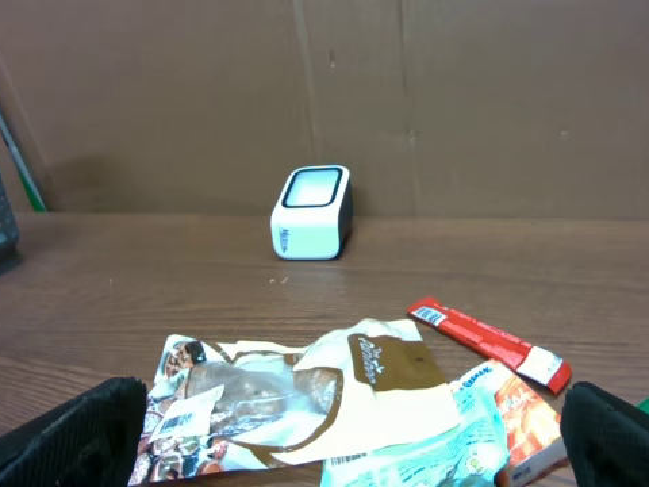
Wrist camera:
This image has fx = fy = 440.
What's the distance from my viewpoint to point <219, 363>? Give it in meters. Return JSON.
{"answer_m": 0.373}

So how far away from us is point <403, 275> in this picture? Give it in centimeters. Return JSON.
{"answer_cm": 50.4}

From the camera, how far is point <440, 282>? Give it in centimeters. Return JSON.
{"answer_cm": 47.9}

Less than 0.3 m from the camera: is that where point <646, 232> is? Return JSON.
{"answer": false}

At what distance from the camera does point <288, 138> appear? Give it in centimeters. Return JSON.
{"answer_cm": 69.2}

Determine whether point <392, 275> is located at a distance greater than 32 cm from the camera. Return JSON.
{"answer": true}

